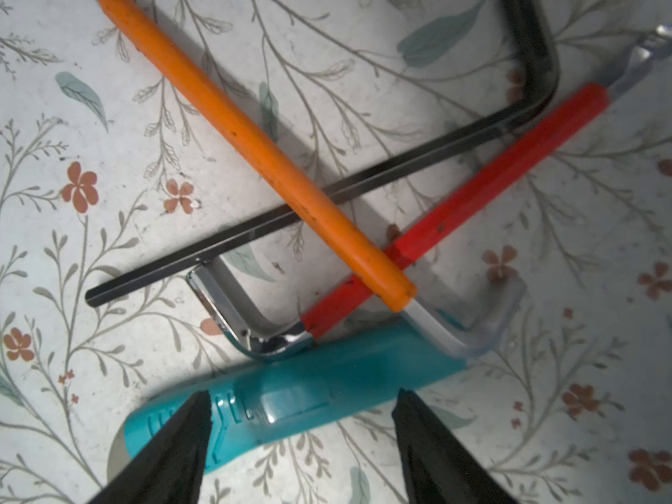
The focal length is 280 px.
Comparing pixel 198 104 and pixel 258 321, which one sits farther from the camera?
pixel 258 321

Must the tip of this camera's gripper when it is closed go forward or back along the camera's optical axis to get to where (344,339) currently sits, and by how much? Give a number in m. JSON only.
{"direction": "forward", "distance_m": 0.026}

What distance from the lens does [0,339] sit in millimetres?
118

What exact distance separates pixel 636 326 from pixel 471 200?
0.08 metres

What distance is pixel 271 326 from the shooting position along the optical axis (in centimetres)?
12.0

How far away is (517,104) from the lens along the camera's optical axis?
10.7 centimetres

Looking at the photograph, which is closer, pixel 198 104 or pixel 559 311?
pixel 198 104

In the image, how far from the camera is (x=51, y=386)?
120 millimetres

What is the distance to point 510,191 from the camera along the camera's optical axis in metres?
0.12

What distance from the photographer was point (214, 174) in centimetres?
11.3

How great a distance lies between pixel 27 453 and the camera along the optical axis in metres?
0.12

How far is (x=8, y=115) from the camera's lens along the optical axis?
4.31 inches

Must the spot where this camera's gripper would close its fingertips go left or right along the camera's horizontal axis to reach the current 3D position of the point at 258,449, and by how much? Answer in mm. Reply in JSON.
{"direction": "left", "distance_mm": 23}

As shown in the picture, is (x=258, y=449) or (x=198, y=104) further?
(x=258, y=449)

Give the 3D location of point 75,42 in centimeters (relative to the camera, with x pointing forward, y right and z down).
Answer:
(10.8, -11.2, -8.5)

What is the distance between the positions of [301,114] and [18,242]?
141 mm

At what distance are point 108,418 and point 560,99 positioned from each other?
0.23 m

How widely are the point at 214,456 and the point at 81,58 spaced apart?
6.55 inches

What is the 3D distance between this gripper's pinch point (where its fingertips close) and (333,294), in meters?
0.04

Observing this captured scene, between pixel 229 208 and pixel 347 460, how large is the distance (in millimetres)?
113

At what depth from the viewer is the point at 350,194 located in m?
0.11

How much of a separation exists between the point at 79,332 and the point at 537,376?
197 millimetres

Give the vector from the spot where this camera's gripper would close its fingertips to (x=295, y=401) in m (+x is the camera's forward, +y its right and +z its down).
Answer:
(0.015, -0.004, 0.006)

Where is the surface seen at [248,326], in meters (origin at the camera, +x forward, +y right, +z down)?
(0.113, -0.036, 0.028)

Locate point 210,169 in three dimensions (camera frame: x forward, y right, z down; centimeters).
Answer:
(11.3, -5.3, -3.3)
